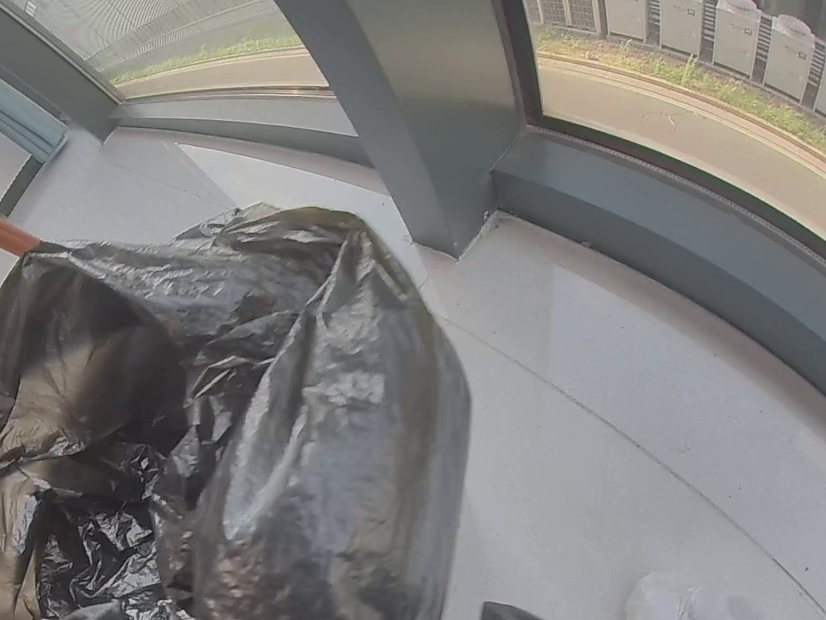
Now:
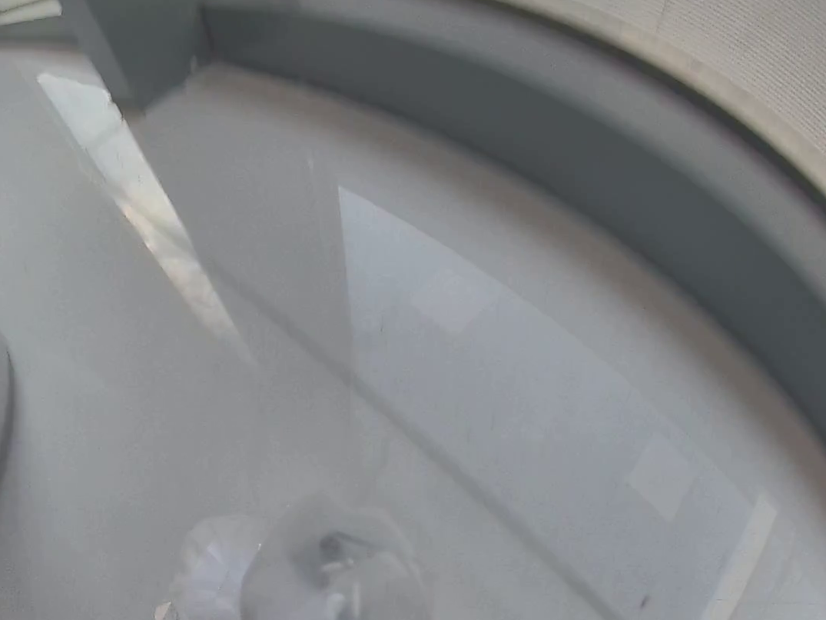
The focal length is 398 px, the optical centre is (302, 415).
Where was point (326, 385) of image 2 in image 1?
[652, 472]
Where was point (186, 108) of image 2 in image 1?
[489, 252]
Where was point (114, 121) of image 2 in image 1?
[424, 257]
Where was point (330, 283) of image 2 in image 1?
[644, 411]
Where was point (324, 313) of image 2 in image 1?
[645, 431]
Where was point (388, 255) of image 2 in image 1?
[671, 390]
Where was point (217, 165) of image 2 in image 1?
[545, 315]
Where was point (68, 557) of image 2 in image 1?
[520, 578]
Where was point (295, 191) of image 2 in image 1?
[608, 342]
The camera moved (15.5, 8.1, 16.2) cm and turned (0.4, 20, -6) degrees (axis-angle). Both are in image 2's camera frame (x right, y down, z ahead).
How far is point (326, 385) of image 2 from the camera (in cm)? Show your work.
Same point in image 1: (652, 472)
Lens distortion: too large to triangulate
Depth ≈ 15.7 cm
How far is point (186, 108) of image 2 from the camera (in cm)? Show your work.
Same point in image 1: (489, 252)
Lens distortion: too large to triangulate
Depth ≈ 24.6 cm
